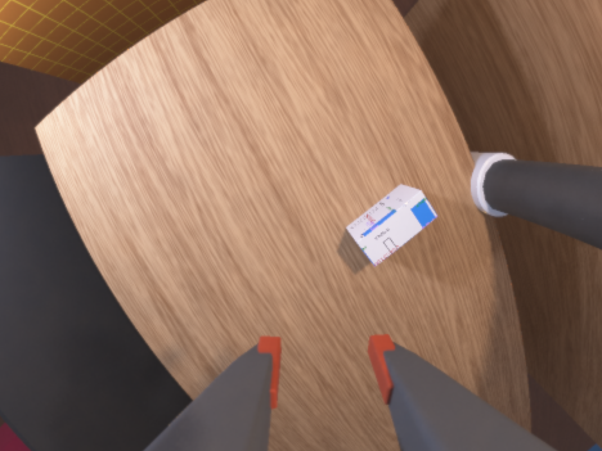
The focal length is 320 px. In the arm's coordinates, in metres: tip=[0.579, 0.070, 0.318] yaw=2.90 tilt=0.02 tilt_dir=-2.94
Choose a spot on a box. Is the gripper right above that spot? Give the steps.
Box: pixel (391, 222)
Where the gripper would land: (301, 204)
Error right in the image ≈ 0.096 m
Error up in the image ≈ -0.008 m
Image right, in the arm's axes = (cos(yaw), sin(yaw)) = (cos(2.90), sin(2.90)) = (-0.971, 0.239)
Image up, in the arm's axes = (-sin(yaw), cos(yaw)) = (-0.239, -0.971)
Move = error right · image right + error up · image up = 0.096 · (-0.971, 0.239) + (-0.008) · (-0.239, -0.971) = (-0.091, 0.031) m
New position = tip + move = (0.579, 0.070) + (-0.091, 0.031) = (0.488, 0.101) m
Length of the move = √((-0.091)² + 0.031²) = 0.096 m
Lined up (within 0.02 m)? 0.096 ≥ 0.02, so no
